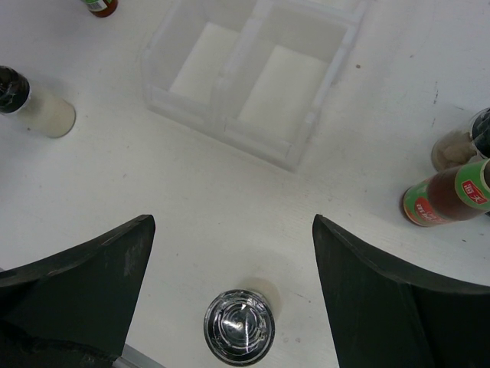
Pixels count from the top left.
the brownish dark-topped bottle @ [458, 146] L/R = Right
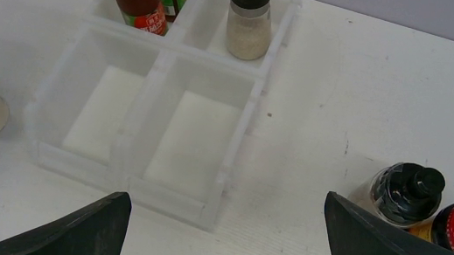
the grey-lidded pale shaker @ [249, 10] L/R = Right
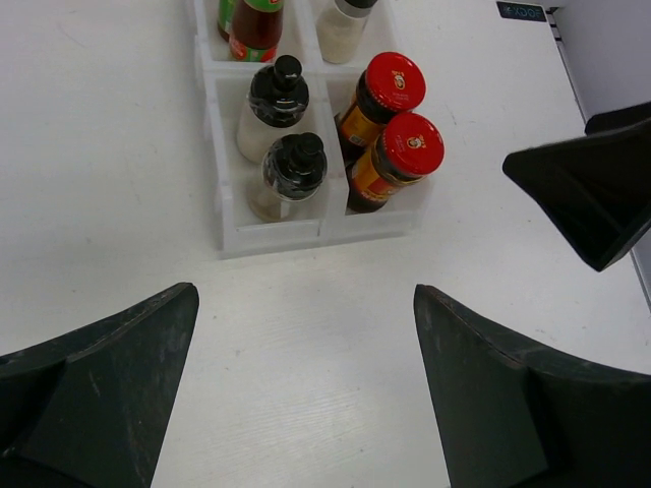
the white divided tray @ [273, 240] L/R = Left
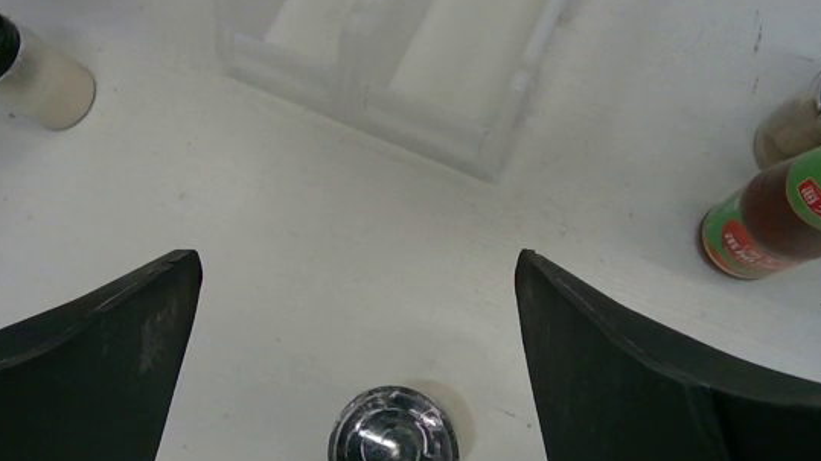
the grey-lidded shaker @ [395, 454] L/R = Right
